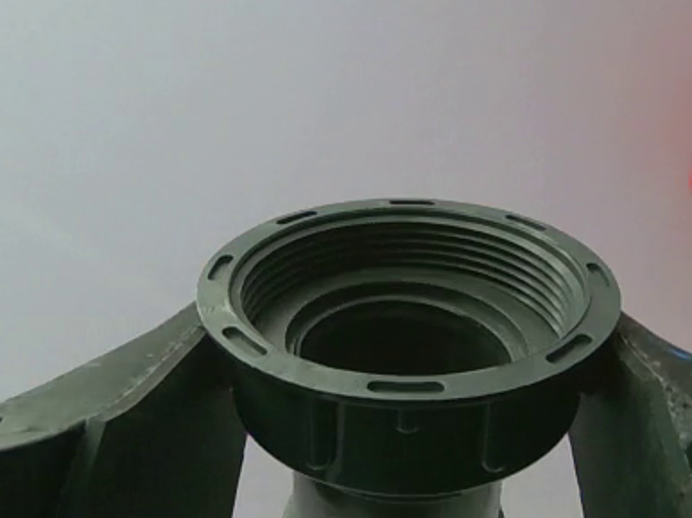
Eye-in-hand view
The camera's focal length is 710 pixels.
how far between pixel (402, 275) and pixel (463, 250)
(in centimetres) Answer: Approximately 1.3 centimetres.
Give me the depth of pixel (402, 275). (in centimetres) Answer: Approximately 14.1 centimetres.
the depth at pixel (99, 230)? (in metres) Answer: Approximately 0.632 metres.
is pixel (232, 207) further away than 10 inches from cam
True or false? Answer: True.
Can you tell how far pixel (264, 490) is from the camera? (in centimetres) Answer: Approximately 65.5 centimetres.
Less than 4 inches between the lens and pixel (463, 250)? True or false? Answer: False.
